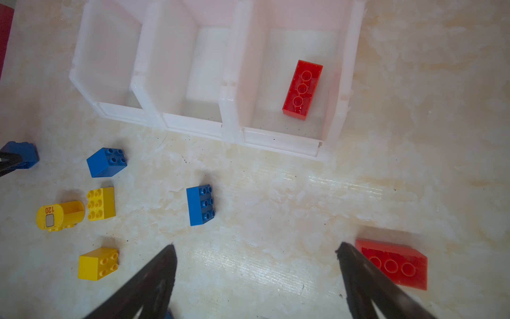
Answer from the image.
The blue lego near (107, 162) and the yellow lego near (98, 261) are 6 inches apart.
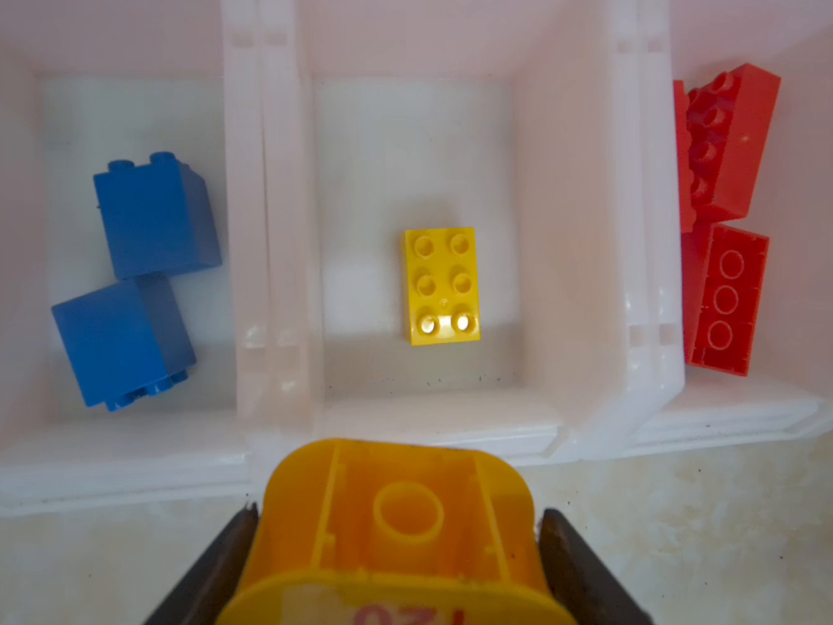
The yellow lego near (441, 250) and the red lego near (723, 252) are 5 inches apart.
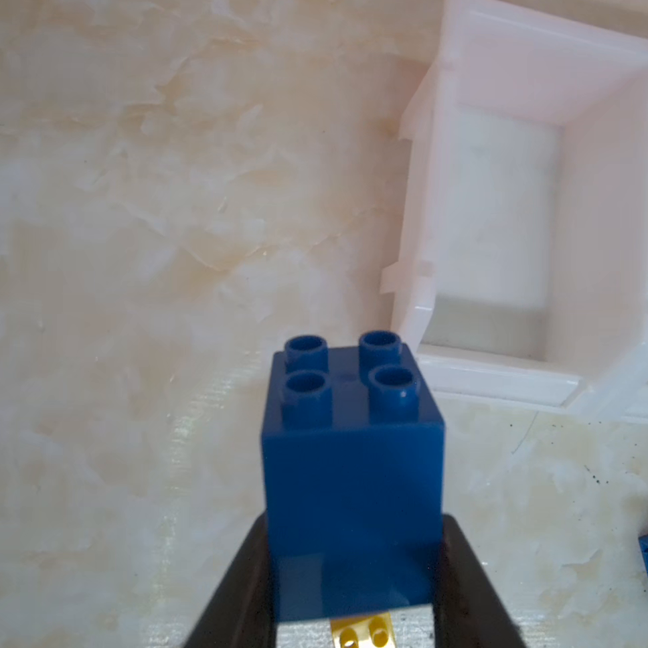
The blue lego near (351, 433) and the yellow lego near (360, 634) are 9 inches apart.
